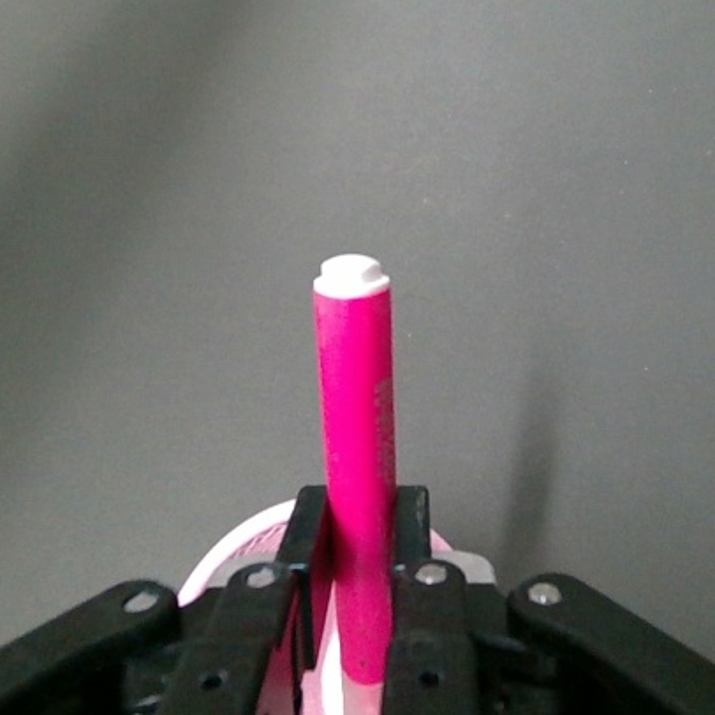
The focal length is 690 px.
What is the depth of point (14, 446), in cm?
32.1
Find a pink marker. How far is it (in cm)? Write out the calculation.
Position in the image: (356, 451)
Endpoints: (326, 472), (395, 469)
Size in pixels = √((395 − 326)² + (472 − 469)²) = 69 px
True size ≈ 1.4 cm
Distance = focal length × true size ÷ size in pixels = 690 × 1.4 ÷ 69 = 14.0 cm
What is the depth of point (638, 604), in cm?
25.6
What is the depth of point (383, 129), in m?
0.393
